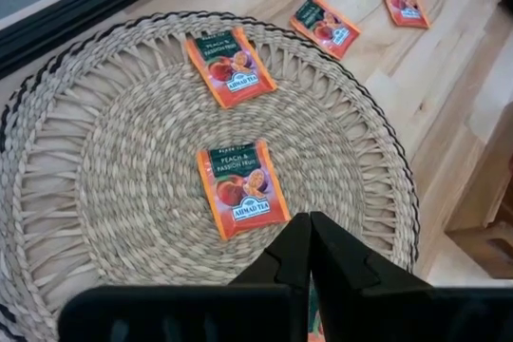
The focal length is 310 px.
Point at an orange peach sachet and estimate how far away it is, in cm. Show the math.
Pixel: (246, 199)
Opposite edges: (230, 147), (254, 227)
Size in pixels = √((254 − 230)² + (227 − 147)²) = 84 px
True size ≈ 7.3 cm
Distance = focal length × true size / size in pixels = 310 × 7.3 / 84 = 26.9 cm
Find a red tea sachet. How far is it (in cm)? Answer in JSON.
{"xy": [227, 62], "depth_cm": 29.7}
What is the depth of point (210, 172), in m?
0.26
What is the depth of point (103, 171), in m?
0.24
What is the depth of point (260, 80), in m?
0.30
